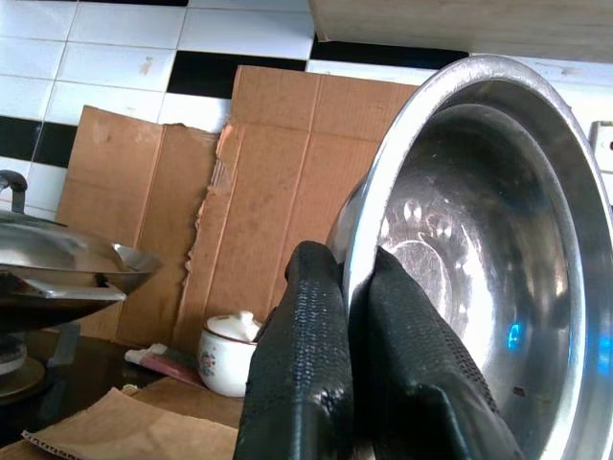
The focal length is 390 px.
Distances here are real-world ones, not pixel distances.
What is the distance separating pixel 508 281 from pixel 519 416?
5.8 centimetres

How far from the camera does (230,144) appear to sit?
0.69 meters

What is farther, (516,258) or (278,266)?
(278,266)

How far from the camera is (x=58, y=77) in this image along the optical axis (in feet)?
2.71

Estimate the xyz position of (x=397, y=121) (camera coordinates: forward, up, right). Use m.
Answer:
(0.088, 0.024, 0.020)

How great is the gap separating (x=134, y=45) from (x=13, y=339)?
0.61 m

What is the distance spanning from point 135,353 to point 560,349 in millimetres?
578

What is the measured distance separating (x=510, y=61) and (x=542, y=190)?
0.07m

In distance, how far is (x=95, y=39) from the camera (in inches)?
32.23

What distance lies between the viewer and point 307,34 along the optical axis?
2.321ft

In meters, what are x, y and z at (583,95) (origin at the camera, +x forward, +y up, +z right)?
(0.647, 0.217, 0.462)

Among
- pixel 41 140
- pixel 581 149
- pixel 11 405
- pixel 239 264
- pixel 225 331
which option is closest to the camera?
pixel 581 149

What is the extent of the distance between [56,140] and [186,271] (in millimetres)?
429

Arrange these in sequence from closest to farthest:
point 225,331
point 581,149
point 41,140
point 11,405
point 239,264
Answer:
point 581,149
point 11,405
point 225,331
point 239,264
point 41,140

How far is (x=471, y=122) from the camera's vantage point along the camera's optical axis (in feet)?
0.49

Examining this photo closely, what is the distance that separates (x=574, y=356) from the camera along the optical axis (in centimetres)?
16.9

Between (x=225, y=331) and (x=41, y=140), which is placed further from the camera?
(x=41, y=140)

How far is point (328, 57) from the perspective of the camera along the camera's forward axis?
69.4cm

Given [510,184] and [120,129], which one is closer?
[510,184]

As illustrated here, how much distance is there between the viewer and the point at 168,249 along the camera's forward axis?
27.27 inches

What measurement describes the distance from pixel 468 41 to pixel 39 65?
2.870 feet

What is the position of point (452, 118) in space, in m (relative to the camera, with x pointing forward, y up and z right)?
(0.142, 0.039, 0.053)

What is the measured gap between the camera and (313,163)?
2.147 ft
